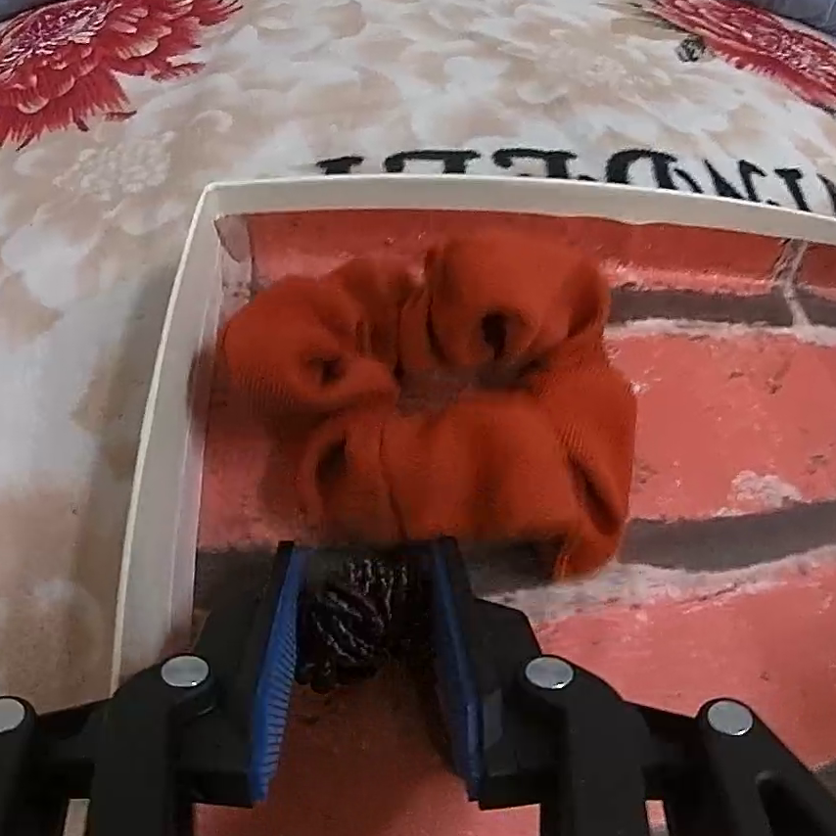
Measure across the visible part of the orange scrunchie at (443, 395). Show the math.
True span: about 8.9 cm
Edge pixels: (270, 461), (627, 378)
Apparent span = sqrt((627 - 270)^2 + (461 - 378)^2) = 367 px
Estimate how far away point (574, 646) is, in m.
0.123
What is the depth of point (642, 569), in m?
0.133
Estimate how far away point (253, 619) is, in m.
0.089
